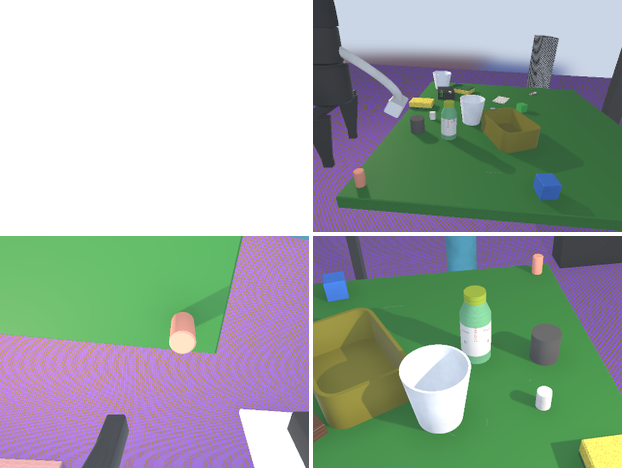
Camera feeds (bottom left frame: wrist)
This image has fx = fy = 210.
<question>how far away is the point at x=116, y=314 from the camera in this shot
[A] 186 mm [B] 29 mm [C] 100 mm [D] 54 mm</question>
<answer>A</answer>
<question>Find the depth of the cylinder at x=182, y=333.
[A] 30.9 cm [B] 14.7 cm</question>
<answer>B</answer>
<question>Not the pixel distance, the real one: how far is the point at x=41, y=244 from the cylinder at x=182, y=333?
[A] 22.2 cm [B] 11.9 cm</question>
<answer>B</answer>
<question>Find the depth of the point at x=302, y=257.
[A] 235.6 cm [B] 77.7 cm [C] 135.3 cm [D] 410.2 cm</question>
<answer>B</answer>
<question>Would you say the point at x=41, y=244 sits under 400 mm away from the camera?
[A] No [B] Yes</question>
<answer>B</answer>
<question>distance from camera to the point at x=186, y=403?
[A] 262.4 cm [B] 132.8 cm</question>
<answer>B</answer>
